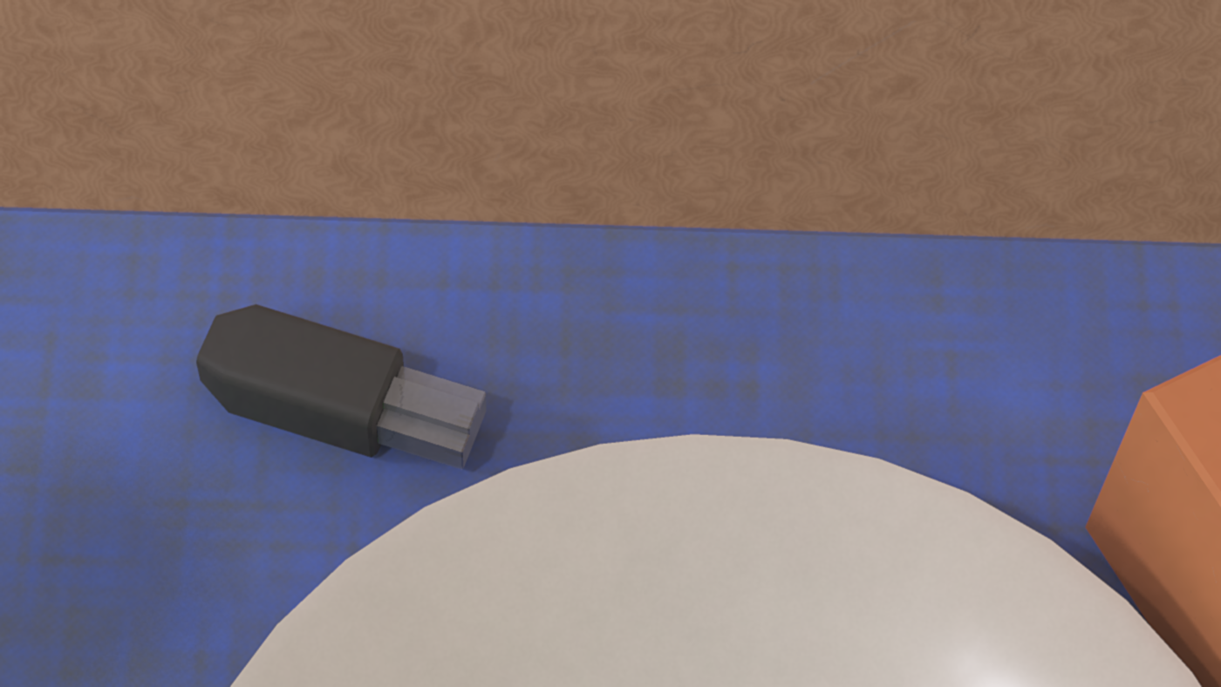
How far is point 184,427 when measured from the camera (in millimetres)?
470

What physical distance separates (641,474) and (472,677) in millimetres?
41

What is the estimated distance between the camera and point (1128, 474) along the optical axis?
44.0cm

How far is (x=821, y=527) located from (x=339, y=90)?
2.043ft

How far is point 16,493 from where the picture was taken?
46.4 centimetres

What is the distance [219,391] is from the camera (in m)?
0.465

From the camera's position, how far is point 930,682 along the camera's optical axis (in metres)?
0.443

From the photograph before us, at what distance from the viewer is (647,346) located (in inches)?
18.90

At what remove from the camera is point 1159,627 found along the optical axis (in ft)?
1.490

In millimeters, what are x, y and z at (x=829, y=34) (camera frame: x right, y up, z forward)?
(78, 110, 1004)

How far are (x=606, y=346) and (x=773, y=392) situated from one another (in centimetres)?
2.9

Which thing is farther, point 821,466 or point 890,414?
point 890,414

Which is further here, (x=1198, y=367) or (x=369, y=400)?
(x=369, y=400)

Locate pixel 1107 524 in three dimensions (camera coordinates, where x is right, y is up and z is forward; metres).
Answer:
(0.080, -0.029, 0.456)

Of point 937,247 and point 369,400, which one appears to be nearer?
point 369,400

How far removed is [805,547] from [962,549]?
0.97 inches

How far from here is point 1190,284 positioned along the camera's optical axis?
489 millimetres

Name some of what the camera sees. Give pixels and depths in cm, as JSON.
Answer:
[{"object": "plug", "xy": [335, 387], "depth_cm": 45.8}]
